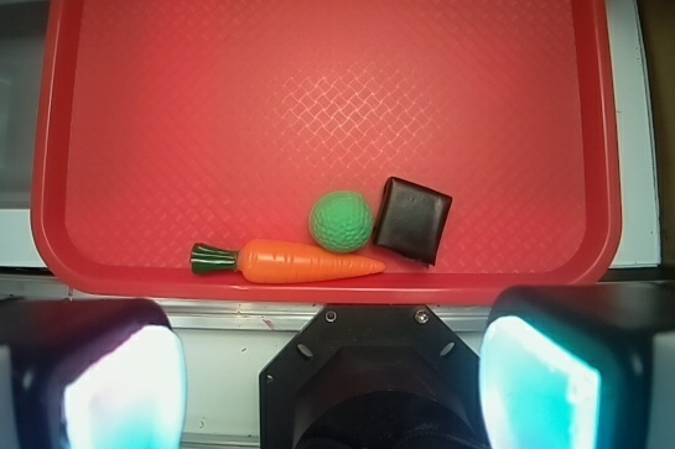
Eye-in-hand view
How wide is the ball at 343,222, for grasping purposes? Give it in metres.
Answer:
0.043 metres
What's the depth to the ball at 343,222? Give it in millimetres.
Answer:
265 millimetres
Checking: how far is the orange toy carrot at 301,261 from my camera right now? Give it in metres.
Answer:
0.267 metres
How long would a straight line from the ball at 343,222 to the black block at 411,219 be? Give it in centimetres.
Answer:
4.6 centimetres
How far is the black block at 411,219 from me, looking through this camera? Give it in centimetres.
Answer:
27.1 centimetres
